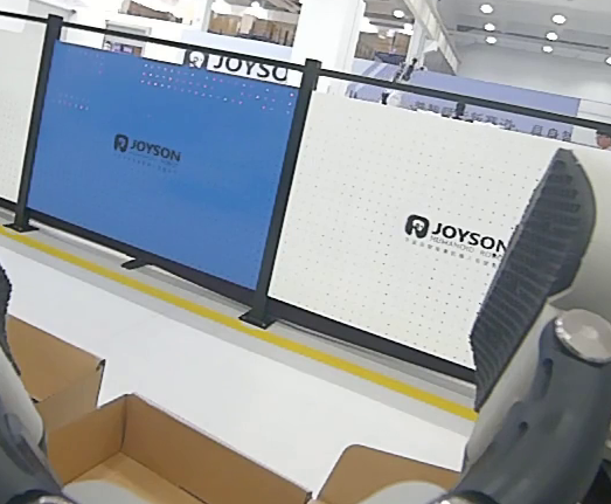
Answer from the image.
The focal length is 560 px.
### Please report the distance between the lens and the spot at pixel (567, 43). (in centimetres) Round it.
671 cm

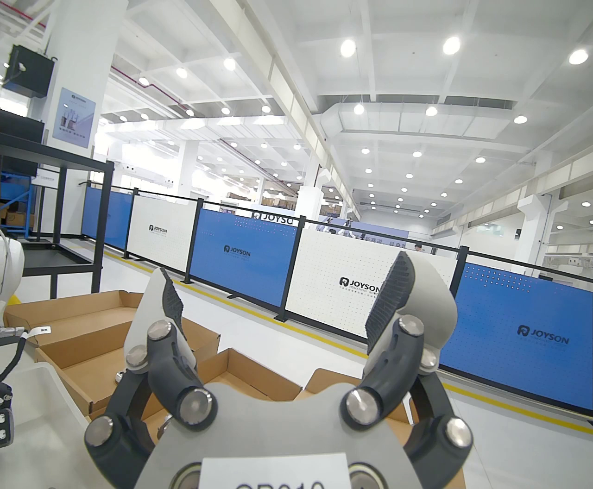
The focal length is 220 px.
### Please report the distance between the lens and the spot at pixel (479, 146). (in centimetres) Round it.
378 cm

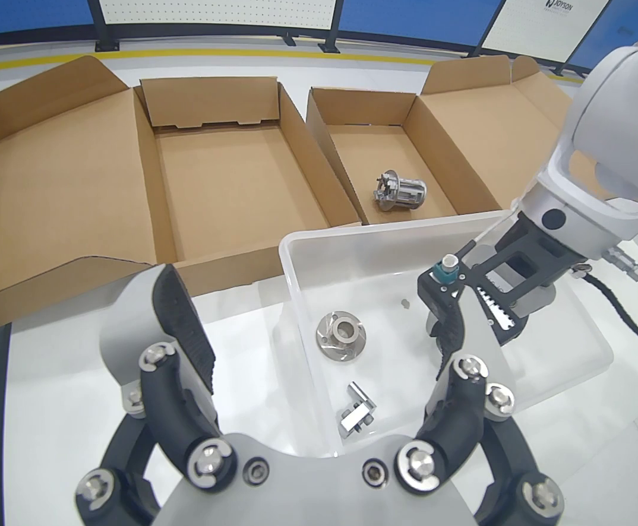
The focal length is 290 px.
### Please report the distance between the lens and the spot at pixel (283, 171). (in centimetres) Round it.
44 cm

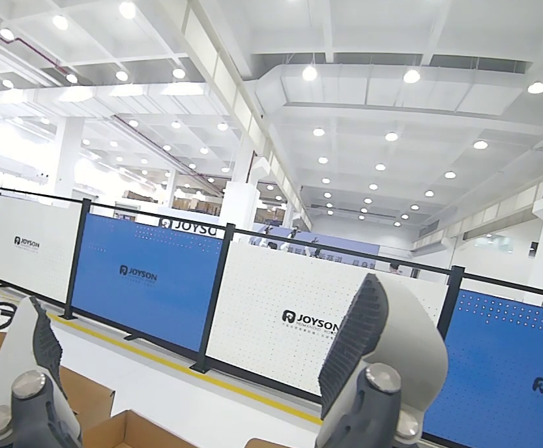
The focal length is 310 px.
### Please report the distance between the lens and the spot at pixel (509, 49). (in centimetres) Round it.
346 cm

